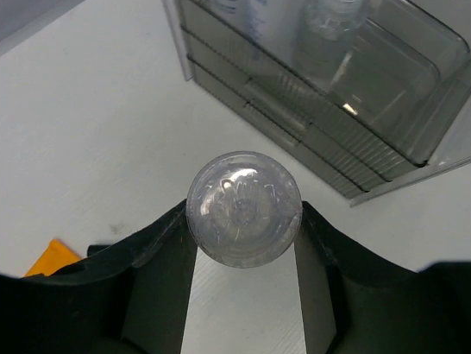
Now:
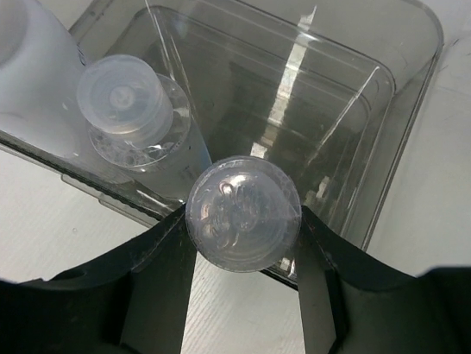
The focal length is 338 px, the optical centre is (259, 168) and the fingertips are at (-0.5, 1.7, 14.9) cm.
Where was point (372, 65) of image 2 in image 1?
[456, 36]
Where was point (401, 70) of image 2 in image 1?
out of view
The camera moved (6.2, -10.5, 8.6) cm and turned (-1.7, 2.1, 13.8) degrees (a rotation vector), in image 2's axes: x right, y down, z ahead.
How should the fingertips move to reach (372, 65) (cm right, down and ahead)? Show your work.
In image 1: (456, 36)
Lens distortion: small
With the camera's turn undone = (456, 36) rotated by (1.7, -2.1, -13.8) degrees = (405, -15)
Shift in y = -15 - 65 = -80 px
Pixels from centre = -15 - 168 = -183 px
Depth = (focal length · move down - pixels from centre · move ahead) / shift = (338 · (-10.5) - (-183) · 8.6) / (-80) = (-3549 - (-1573.8)) / (-80) = -1975.2 / (-80) = 24.7 cm
Right of the camera = (x - centre x) · depth / focal length = (372 - 259) · 24.7 / 338 = 8.3 cm
Down from the camera = (y - centre y) · depth / focal length = (65 - 168) · 24.7 / 338 = -7.5 cm
Offset = (right, down, depth) - fingertips = (8.3, -7.5, 24.7) - (-0.5, 1.7, 14.9) = (8.8, -9.2, 9.8) cm
Between the fingers? no
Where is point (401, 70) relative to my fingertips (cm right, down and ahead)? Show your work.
In image 1: out of view, so can't triangulate
Depth by eye ≈ 22.9 cm
Right of the camera = (x - centre x) · depth / focal length = (401 - 259) · 22.9 / 338 = 9.6 cm
Down from the camera = (y - centre y) · depth / focal length = (70 - 168) · 22.9 / 338 = -6.6 cm
Offset = (right, down, depth) - fingertips = (9.6, -6.6, 22.9) - (-0.5, 1.7, 14.9) = (10.1, -8.3, 8.0) cm
Between the fingers? no
